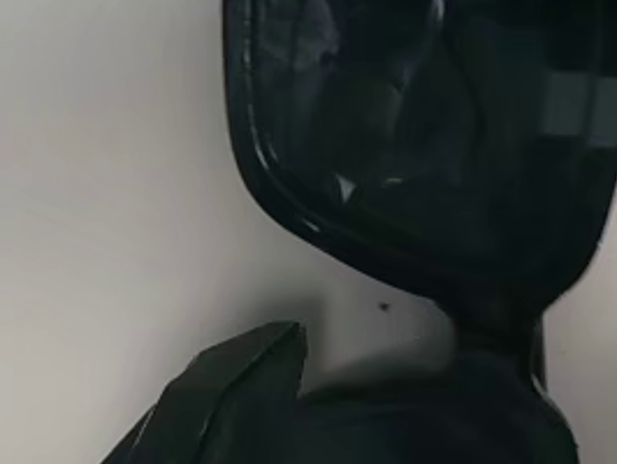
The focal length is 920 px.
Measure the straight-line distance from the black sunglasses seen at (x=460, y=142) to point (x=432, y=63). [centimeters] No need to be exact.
About 1 centimeter.
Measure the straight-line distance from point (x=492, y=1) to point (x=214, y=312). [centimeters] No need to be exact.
About 6 centimeters.
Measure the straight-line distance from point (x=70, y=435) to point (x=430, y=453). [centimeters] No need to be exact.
About 6 centimeters.
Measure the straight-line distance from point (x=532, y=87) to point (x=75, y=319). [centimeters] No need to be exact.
About 7 centimeters.
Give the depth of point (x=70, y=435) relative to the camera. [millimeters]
Depth: 147 millimeters.
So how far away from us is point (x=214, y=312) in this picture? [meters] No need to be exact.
Its depth is about 0.14 meters.
